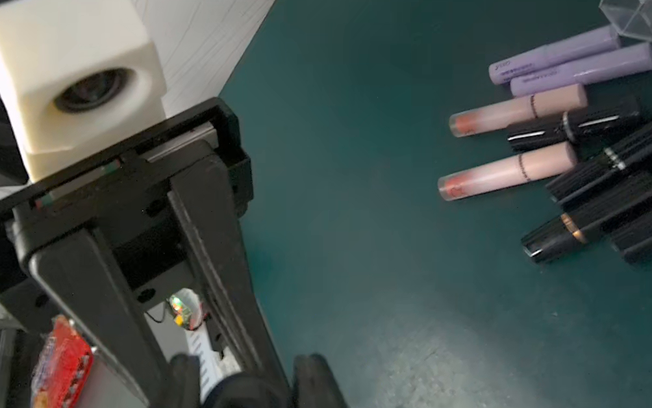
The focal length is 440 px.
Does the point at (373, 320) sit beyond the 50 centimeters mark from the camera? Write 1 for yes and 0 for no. 0
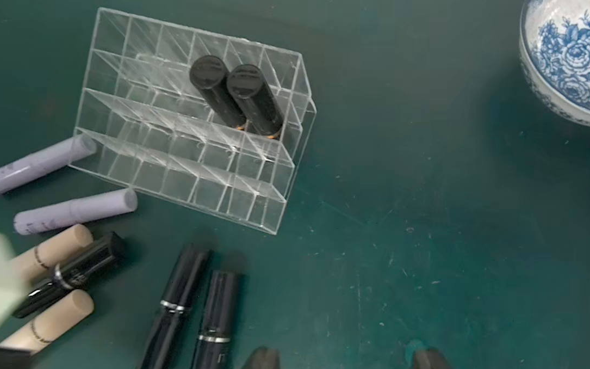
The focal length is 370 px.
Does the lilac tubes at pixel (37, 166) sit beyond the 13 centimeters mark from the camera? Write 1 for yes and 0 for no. 1
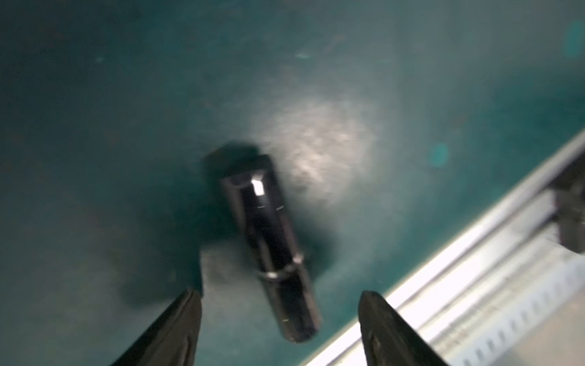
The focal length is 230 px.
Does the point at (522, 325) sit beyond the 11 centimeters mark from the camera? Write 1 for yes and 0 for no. 1
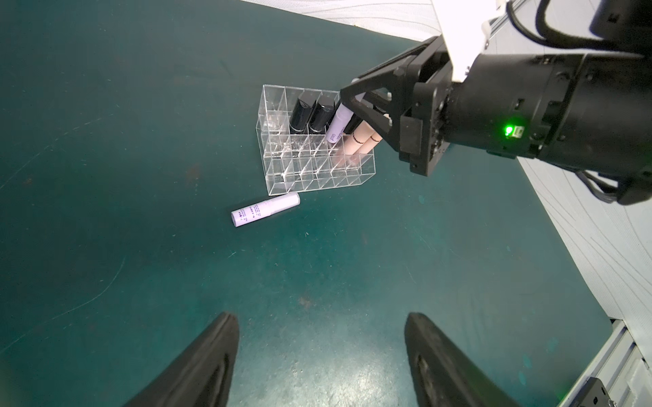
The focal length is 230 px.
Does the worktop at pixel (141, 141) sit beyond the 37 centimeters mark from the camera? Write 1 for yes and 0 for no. 0
